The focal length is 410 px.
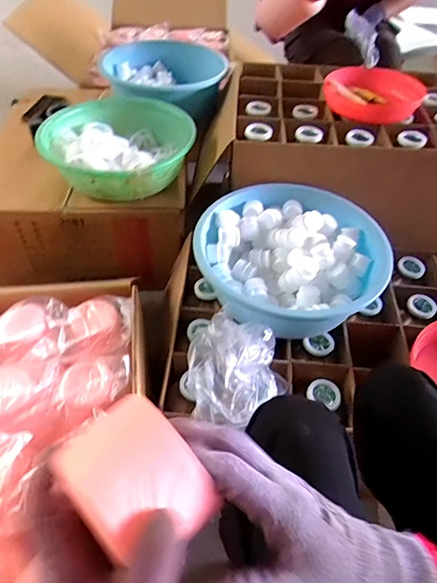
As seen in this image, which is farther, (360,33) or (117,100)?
(360,33)

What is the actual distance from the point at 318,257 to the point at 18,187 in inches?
29.61

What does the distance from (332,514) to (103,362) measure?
507mm

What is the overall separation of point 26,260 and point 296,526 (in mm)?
988

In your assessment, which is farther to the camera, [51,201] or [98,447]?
[51,201]

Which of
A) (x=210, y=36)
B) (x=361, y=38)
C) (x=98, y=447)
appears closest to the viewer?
(x=98, y=447)

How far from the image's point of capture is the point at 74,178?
0.896 meters

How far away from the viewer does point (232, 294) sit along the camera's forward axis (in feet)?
2.351

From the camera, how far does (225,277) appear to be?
2.673ft

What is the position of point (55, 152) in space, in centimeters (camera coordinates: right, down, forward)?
(-35.8, -30.5, 90.5)

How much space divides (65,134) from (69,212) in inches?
7.72

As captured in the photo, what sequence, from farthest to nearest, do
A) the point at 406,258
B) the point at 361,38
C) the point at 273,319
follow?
the point at 361,38 > the point at 406,258 > the point at 273,319

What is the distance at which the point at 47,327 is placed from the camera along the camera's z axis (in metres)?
0.733

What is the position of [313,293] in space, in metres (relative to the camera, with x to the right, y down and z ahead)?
(0.187, 0.004, 0.812)

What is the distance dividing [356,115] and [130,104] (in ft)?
2.081

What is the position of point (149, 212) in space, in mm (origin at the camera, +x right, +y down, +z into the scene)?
(-162, -183, 964)

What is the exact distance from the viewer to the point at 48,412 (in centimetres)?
61.6

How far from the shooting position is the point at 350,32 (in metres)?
1.538

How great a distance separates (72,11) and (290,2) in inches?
37.38

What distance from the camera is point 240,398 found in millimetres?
692

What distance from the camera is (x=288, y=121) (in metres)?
1.034

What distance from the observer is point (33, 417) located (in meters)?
0.616

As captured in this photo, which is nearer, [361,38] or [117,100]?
[117,100]
